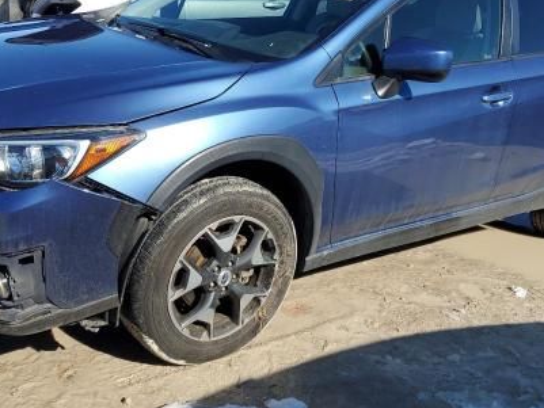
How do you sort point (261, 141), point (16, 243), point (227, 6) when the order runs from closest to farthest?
point (16, 243) → point (261, 141) → point (227, 6)

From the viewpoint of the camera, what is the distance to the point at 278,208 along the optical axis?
303 cm

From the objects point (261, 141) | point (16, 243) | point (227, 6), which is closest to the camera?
point (16, 243)

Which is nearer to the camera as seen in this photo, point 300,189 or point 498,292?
point 300,189

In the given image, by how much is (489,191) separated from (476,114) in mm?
554

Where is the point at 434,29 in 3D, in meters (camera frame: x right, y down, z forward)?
(0.80, -0.86, 3.57)

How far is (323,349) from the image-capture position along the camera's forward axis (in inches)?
129

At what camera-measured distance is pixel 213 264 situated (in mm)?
2911

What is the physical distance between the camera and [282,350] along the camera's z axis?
3236 millimetres

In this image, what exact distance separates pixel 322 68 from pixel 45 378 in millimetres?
1713

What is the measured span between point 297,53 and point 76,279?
4.37 feet

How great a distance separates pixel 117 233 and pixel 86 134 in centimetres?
37

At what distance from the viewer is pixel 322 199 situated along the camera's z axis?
124 inches

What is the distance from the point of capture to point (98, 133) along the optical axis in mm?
2479

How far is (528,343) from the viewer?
3553mm

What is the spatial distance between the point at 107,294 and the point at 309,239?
100 centimetres

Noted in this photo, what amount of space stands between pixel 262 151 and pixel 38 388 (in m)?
1.28

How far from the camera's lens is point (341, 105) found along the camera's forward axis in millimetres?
3102

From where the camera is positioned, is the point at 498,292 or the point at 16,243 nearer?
the point at 16,243

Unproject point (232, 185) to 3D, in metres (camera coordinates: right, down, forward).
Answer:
(-0.16, -0.08, 2.86)

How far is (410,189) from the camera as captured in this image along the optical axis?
3.51 m

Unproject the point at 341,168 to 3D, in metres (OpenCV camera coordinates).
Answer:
(0.30, -0.15, 3.16)

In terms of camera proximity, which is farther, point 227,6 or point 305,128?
point 227,6
